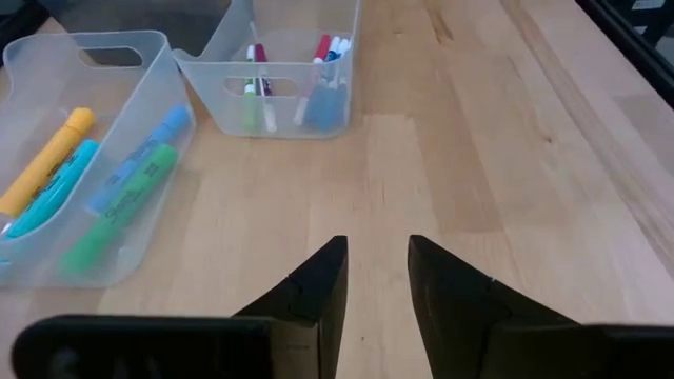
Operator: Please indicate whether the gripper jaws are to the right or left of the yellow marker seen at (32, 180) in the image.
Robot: right
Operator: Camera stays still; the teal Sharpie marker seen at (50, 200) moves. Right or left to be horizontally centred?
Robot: right
